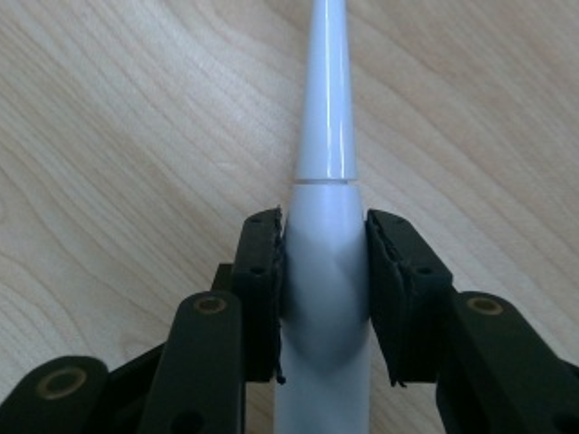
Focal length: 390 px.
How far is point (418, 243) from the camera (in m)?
0.084
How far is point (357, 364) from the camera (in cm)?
9.1
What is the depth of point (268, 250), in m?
0.082
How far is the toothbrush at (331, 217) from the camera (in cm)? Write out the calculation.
Actual span ~ 1.7 cm
Edge pixels: (288, 216), (363, 218)
Span in the image = sqrt((363 - 288)**2 + (218 - 216)**2) = 75 px
Distance = focal length * actual span / span in the image = 390 * 1.7 / 75 = 8.8 cm
